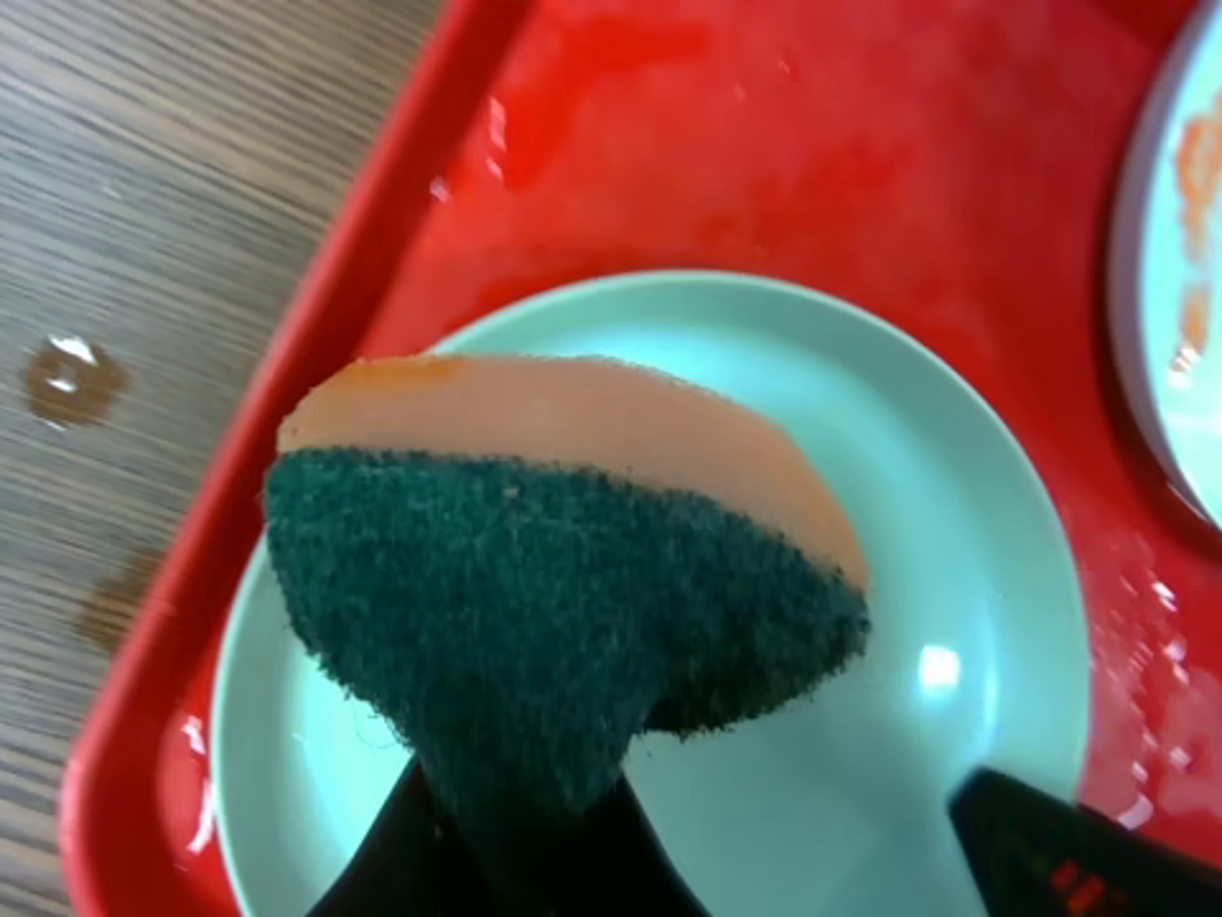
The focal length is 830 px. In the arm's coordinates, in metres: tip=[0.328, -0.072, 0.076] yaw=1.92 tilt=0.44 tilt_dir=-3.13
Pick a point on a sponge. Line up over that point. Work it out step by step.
Sponge: at (553, 602)
Where the gripper would land: (511, 753)
Gap right in the picture ~ -0.001 m
Gap up in the picture ~ 0.024 m
Picture right, in the arm's axes = (cos(yaw), sin(yaw)) = (cos(1.92), sin(1.92)) = (-0.342, 0.940)
Picture up, in the arm's axes = (-sin(yaw), cos(yaw)) = (-0.940, -0.342)
Move = gap right * picture right + gap up * picture up = -0.001 * (-0.342, 0.940) + 0.024 * (-0.940, -0.342) = (-0.022, -0.009) m
Goal = tip + move = (0.328, -0.072) + (-0.022, -0.009) = (0.306, -0.081) m
Distance to move = sqrt((-0.022)**2 + (-0.009)**2) = 0.024 m
Already lined up (within 0.02 m)? 0.024 >= 0.02, so no
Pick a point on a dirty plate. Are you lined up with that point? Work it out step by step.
Dirty plate: at (798, 803)
Where the gripper would land: (511, 753)
Gap right in the picture ~ 0.081 m
Gap up in the picture ~ -0.051 m
Picture right, in the arm's axes = (cos(yaw), sin(yaw)) = (cos(1.92), sin(1.92)) = (-0.342, 0.940)
Picture up, in the arm's axes = (-sin(yaw), cos(yaw)) = (-0.940, -0.342)
Move = gap right * picture right + gap up * picture up = 0.081 * (-0.342, 0.940) + (-0.051) * (-0.940, -0.342) = (0.020, 0.094) m
Goal = tip + move = (0.328, -0.072) + (0.020, 0.094) = (0.348, 0.022) m
Distance to move = sqrt(0.020**2 + 0.094**2) = 0.096 m
Lined up (within 0.02 m)? 0.096 >= 0.02, so no
